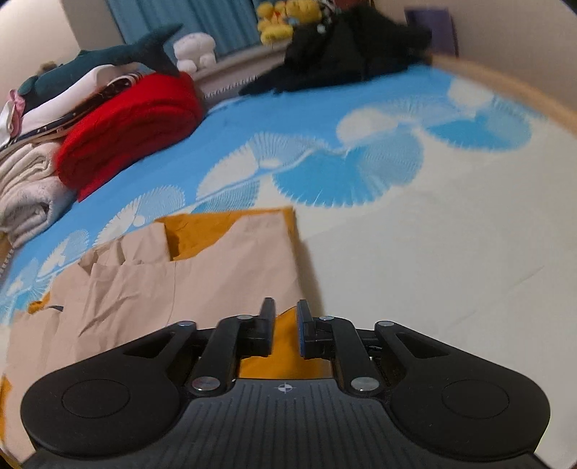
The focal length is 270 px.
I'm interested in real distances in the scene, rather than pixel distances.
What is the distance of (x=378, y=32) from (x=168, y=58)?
73.9 centimetres

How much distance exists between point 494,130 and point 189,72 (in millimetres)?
1254

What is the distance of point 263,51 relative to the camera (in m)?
1.036

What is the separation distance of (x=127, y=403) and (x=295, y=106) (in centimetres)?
74.1

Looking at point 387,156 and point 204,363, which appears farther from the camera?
point 387,156

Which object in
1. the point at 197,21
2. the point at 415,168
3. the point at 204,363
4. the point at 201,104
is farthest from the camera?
the point at 197,21

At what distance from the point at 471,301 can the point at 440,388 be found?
195 millimetres

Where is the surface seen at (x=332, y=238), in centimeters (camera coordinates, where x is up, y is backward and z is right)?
(0.4, -30.3, 5.1)

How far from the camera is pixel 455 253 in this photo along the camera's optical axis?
0.768 ft

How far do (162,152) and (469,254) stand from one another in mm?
842

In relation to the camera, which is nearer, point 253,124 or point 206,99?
point 253,124

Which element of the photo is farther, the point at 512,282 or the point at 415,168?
the point at 415,168

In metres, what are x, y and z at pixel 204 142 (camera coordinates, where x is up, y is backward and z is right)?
(0.272, -0.676, -0.226)

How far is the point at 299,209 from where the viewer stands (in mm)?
357

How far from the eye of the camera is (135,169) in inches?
29.56

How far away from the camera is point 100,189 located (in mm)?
772

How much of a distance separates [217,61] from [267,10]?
15.75 inches

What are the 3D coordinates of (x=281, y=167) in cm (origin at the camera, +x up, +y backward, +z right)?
(12.8, -44.8, -0.9)

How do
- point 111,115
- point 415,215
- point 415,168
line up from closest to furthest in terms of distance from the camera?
1. point 415,215
2. point 415,168
3. point 111,115

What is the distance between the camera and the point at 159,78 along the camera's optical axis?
0.749 meters

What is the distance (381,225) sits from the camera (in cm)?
29.3

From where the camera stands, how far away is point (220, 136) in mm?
665

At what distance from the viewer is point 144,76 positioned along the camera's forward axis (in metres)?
0.755
